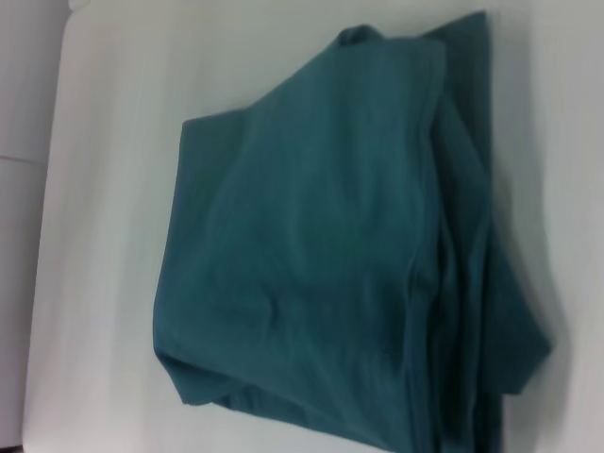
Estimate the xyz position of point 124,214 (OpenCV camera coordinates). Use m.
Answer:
(-0.190, -0.015, 0.596)

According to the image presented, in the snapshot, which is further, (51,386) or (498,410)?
(51,386)

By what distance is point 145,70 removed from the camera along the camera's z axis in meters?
0.587

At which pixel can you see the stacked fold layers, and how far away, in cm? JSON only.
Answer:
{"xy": [453, 284], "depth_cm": 26.7}

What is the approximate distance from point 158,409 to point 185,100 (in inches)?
10.89

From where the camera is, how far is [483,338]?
0.266m

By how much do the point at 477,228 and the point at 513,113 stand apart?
0.057 metres

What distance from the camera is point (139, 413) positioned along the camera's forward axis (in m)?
0.536

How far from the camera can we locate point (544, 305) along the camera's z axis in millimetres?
253

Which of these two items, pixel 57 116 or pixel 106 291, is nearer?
pixel 106 291

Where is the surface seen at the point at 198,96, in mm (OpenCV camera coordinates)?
(-95, -115, 501)

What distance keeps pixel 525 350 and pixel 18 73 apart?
0.798 metres

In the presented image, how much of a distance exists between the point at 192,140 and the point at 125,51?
220 mm

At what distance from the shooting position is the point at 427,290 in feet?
0.873

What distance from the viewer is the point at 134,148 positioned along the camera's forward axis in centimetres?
59.1

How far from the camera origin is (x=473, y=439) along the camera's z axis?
26.0 cm

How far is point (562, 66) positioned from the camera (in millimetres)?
258

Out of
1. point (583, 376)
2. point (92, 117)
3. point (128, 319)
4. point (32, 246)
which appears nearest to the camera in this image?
point (583, 376)
